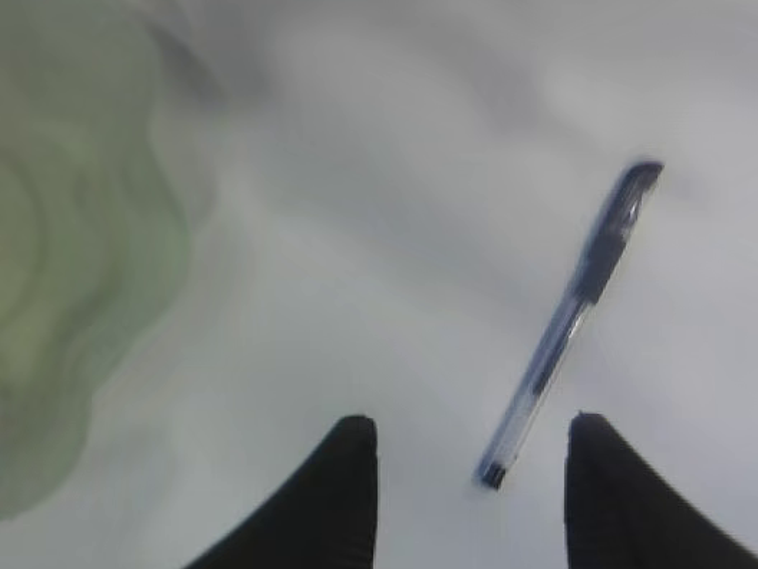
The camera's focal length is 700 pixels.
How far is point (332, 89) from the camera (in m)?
0.298
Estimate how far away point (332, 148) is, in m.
0.293
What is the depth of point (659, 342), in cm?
29.5
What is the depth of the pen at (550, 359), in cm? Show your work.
Real span ≈ 15.3 cm
Edges: (490, 486), (645, 160)
Span in pixels = √((645 − 490)² + (486 − 160)²) = 361 px
Depth = focal length × real span ÷ span in pixels = 700 × 15.3 ÷ 361 = 29.7 cm
